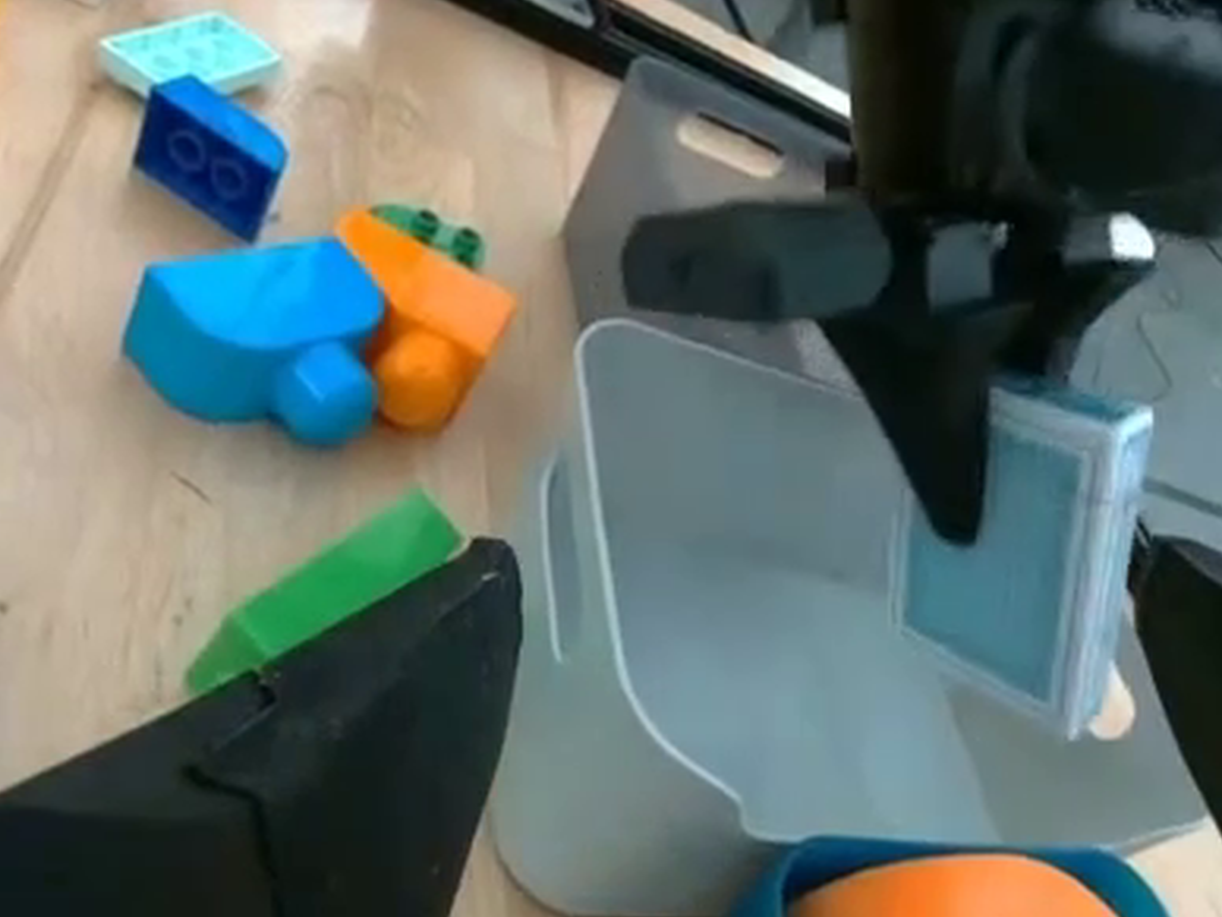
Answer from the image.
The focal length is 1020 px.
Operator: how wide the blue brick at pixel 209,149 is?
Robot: It measures about 4.8 centimetres.
